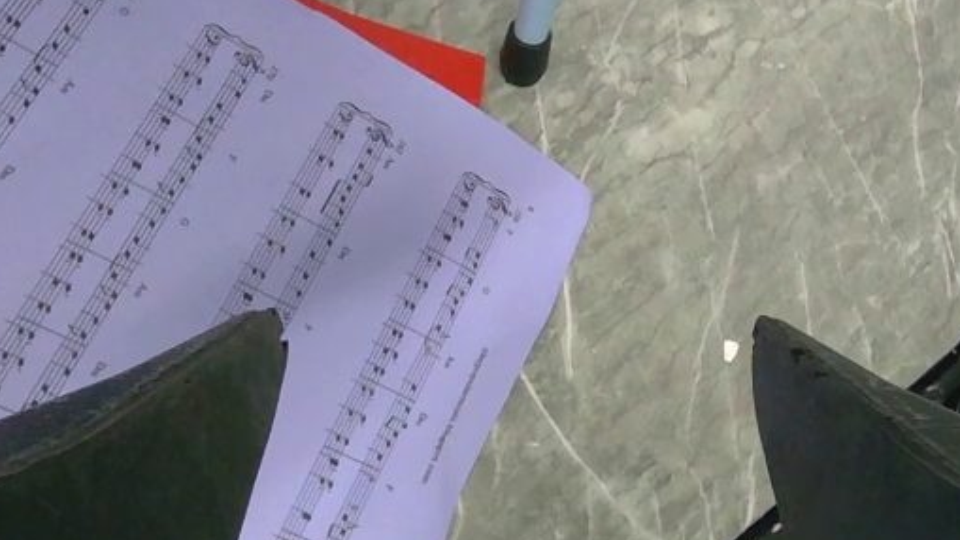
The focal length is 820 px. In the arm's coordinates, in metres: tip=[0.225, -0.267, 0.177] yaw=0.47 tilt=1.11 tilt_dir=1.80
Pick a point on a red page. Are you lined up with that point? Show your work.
Red page: pixel (400, 53)
Where the gripper would land if lowered vertically: (337, 352)
Offset right in the picture ≈ 0.018 m
Offset up in the picture ≈ 0.115 m
Picture right, in the arm's axes = (cos(yaw), sin(yaw)) = (cos(0.47), sin(0.47)) = (0.892, 0.453)
Picture up, in the arm's axes = (-sin(yaw), cos(yaw)) = (-0.453, 0.892)
Move = offset right × picture right + offset up × picture up = 0.018 × (0.892, 0.453) + 0.115 × (-0.453, 0.892) = (-0.036, 0.111) m
Target = tip + move = (0.225, -0.267) + (-0.036, 0.111) = (0.189, -0.156) m
Length of the move = √((-0.036)² + 0.111²) = 0.117 m
Lined up (within 0.02 m)? 0.117 ≥ 0.02, so no
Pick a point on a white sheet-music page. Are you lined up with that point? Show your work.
White sheet-music page: pixel (89, 157)
Where the gripper would land if lowered vertically: (337, 352)
Offset right in the picture ≈ -0.083 m
Offset up in the picture ≈ 0.061 m
Picture right, in the arm's axes = (cos(yaw), sin(yaw)) = (cos(0.47), sin(0.47)) = (0.892, 0.453)
Picture up, in the arm's axes = (-sin(yaw), cos(yaw)) = (-0.453, 0.892)
Move = offset right × picture right + offset up × picture up = -0.083 × (0.892, 0.453) + 0.061 × (-0.453, 0.892) = (-0.102, 0.017) m
Target = tip + move = (0.225, -0.267) + (-0.102, 0.017) = (0.123, -0.250) m
Length of the move = √((-0.102)² + 0.017²) = 0.103 m
Lined up (within 0.02 m)? 0.103 ≥ 0.02, so no
